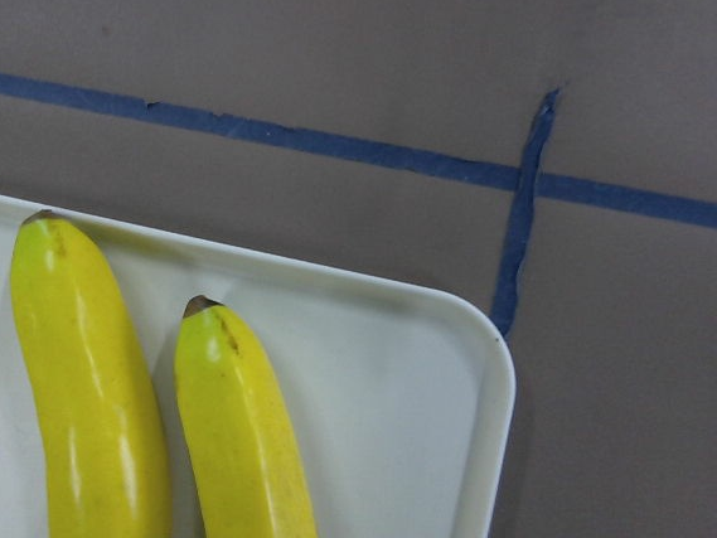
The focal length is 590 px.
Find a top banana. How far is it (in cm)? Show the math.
Position in the image: (88, 373)
Opposite edges: (32, 386), (146, 367)
Size in pixels = sqrt((146 - 32)^2 + (386 - 367)^2) = 116 px
Actual size: about 4.1 cm
Depth = focal length * actual size / size in pixels = 590 * 4.1 / 116 = 20.9 cm
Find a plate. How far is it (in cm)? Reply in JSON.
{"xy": [396, 377], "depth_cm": 22.7}
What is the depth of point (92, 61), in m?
0.267
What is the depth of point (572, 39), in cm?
24.2
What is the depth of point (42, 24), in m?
0.273
